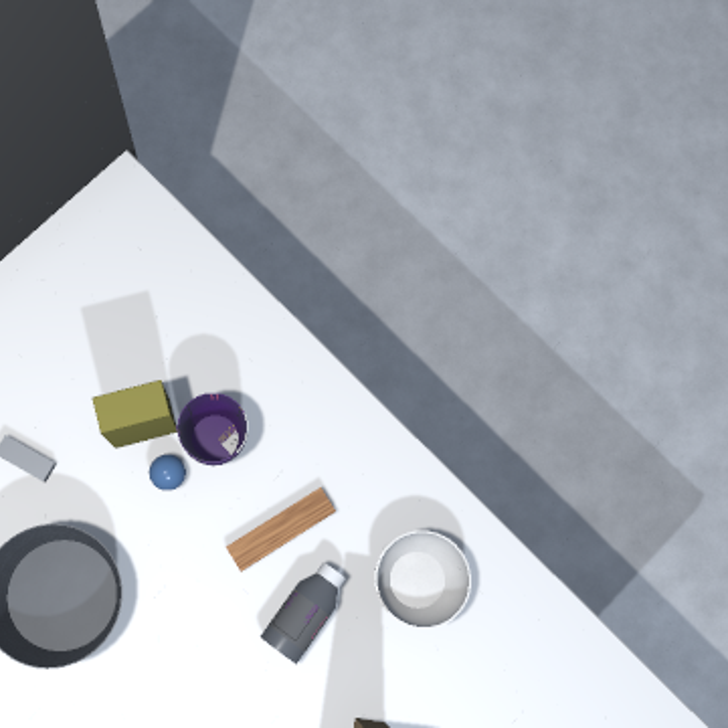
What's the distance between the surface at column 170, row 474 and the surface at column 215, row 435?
75 mm

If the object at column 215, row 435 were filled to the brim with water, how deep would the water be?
81 mm

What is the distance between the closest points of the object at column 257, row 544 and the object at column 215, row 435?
77 mm

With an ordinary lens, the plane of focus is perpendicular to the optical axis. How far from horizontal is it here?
13°

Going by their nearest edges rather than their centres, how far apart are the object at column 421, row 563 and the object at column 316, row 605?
32 mm

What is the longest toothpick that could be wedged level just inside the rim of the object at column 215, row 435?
71 mm

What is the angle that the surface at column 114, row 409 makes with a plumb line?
90°

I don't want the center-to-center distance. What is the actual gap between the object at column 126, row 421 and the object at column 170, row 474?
23 mm

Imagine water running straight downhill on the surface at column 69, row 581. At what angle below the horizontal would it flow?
0°

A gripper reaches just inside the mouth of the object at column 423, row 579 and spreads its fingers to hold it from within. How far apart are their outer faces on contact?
97 mm

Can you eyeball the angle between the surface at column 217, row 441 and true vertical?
90°

